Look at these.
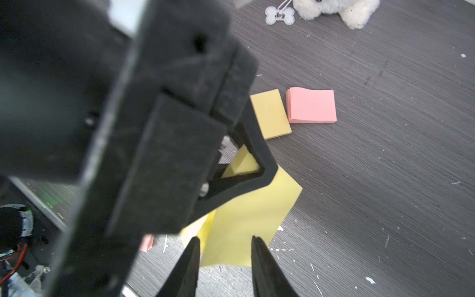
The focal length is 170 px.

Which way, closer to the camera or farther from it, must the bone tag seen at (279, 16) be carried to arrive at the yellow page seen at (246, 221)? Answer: closer
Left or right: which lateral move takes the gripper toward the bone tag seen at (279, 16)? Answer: right
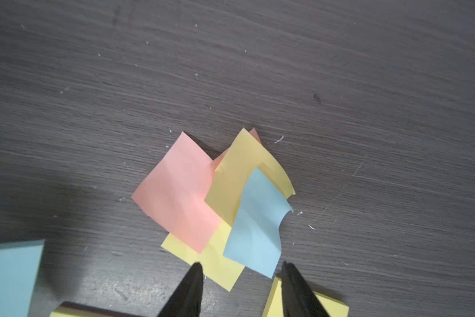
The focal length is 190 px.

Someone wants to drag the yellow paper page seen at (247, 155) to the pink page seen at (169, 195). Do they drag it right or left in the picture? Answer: left
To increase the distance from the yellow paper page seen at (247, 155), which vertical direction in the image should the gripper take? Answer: down
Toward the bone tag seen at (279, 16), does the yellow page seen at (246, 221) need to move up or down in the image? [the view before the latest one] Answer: up
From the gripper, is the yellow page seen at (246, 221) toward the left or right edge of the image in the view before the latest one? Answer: right
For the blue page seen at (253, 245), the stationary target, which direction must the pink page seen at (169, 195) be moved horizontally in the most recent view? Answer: right
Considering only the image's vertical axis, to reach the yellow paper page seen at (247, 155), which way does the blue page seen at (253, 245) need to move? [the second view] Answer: up
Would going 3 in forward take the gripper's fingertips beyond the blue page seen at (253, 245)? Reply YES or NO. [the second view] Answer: YES
